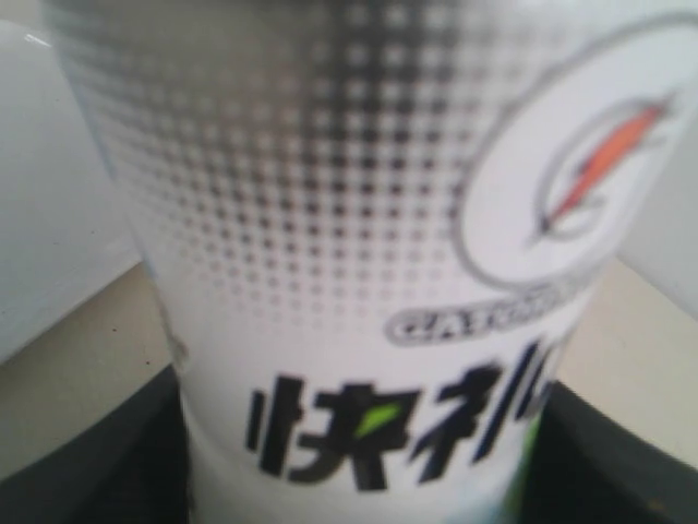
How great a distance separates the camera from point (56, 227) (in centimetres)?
20.8

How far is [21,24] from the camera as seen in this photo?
339mm

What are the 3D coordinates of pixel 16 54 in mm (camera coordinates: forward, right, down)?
(306, -186, -105)

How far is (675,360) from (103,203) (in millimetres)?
302

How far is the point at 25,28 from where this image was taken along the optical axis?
334mm

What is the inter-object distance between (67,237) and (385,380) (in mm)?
181

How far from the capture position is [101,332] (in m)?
0.179

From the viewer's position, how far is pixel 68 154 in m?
0.248

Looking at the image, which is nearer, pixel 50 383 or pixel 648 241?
pixel 50 383

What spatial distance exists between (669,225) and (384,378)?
36.6 cm

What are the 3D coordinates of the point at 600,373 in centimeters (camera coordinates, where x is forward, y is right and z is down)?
(26.1, 12.2, 6.4)

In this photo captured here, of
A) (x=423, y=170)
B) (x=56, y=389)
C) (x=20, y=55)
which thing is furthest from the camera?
(x=20, y=55)

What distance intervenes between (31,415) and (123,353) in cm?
3.2

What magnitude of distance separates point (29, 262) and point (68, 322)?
3.1 centimetres

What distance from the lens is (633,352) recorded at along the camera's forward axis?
11.34 inches

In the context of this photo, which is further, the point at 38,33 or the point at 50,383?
the point at 38,33

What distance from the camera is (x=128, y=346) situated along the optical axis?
0.585 feet

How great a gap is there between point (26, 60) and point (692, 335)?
420 mm

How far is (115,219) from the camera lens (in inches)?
8.80

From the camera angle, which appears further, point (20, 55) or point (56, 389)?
point (20, 55)

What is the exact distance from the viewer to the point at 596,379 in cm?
25.7

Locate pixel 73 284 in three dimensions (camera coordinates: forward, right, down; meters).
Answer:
(0.190, -0.096, 0.015)

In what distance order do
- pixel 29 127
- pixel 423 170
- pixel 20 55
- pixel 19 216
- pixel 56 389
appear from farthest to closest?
pixel 20 55 > pixel 29 127 > pixel 19 216 > pixel 56 389 > pixel 423 170
